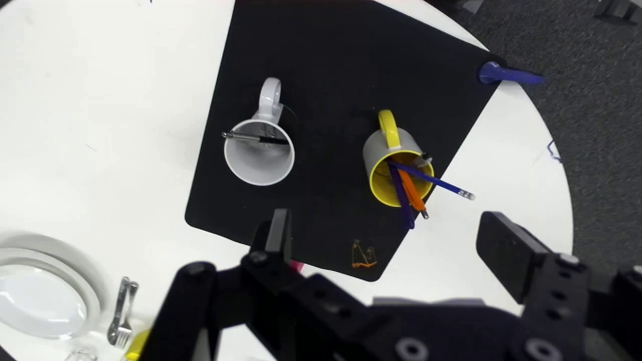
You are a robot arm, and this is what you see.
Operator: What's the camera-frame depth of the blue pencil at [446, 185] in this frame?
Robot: roughly 418 mm
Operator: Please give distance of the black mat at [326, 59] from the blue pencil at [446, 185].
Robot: roughly 224 mm
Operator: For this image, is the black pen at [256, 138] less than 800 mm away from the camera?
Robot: yes
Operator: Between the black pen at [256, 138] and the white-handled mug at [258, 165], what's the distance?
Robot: roughly 43 mm
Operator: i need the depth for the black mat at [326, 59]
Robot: roughly 483 mm
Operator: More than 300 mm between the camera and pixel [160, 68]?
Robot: yes
